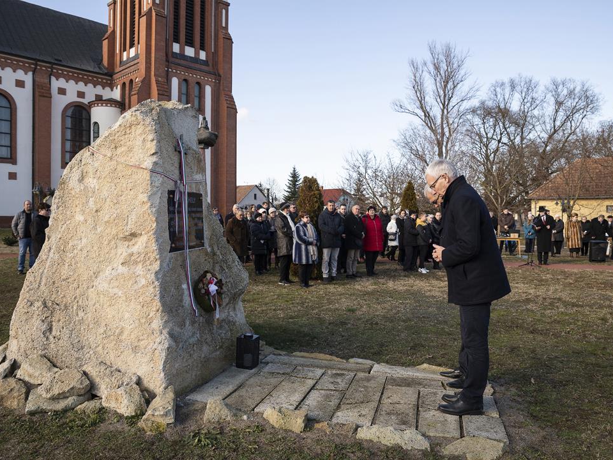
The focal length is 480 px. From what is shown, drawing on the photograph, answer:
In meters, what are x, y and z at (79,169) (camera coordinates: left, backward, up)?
(2.20, -4.60, 0.58)

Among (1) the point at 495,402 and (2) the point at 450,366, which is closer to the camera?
(1) the point at 495,402

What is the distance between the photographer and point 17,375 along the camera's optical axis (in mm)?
4242

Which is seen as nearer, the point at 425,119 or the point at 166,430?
the point at 166,430

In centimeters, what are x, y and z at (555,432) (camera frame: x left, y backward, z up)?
(-179, -351, -146)

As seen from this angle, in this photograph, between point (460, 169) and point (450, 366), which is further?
point (460, 169)

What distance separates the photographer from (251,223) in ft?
41.3

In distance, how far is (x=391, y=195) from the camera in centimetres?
2826

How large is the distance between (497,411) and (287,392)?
1.68m

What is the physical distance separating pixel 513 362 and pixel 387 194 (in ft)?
77.6

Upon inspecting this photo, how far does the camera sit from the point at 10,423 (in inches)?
141

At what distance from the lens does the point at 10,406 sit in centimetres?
389

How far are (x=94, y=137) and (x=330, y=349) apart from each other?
31611 millimetres

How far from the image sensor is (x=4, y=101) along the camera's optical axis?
30097 millimetres

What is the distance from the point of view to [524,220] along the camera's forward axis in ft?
138

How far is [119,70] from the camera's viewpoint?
34.0 m

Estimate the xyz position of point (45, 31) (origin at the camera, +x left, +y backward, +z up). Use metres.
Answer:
(18.61, -33.77, 14.11)

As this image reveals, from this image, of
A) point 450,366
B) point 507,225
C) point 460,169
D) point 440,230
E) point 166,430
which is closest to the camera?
point 166,430

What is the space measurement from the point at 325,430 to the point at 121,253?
7.52 ft

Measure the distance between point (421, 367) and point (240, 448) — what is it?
2.24 metres

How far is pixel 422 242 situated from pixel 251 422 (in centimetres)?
1034

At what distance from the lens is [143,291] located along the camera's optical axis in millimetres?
4045

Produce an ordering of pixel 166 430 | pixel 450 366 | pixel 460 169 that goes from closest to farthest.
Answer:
1. pixel 166 430
2. pixel 450 366
3. pixel 460 169
